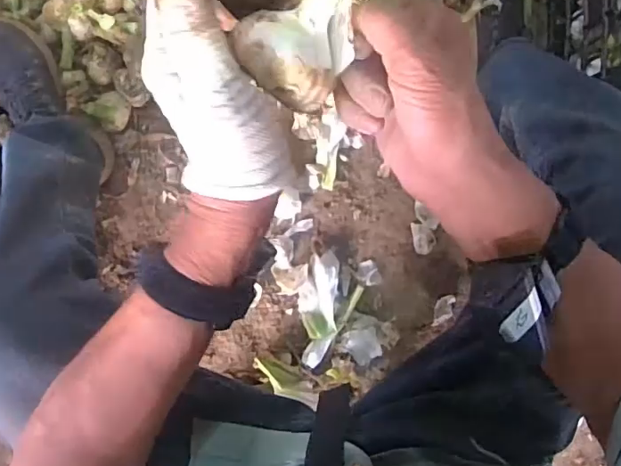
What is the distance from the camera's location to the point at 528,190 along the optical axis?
10.99 inches

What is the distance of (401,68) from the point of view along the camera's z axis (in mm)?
257

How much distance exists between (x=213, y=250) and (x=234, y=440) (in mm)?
247

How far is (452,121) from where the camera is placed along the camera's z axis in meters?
0.258

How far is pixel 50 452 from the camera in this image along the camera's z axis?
0.909ft

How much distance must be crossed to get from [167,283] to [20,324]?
11.4cm

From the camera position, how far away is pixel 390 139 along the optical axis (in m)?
0.293

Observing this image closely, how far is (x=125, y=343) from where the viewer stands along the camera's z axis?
0.284 m

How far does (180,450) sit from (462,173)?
30.7 cm

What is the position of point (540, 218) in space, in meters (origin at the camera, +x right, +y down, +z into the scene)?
(0.129, -0.001, 0.287)

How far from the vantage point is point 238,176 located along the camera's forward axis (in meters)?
0.261

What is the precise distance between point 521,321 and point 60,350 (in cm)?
26.9

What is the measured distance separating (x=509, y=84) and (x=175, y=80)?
488 millimetres

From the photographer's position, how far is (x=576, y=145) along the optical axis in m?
0.432

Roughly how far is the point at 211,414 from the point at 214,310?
0.619 ft

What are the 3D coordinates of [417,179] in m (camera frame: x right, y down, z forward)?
(0.058, -0.026, 0.294)

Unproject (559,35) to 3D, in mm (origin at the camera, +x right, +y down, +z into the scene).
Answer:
(409, -267, 757)

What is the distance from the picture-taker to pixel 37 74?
61.8 centimetres
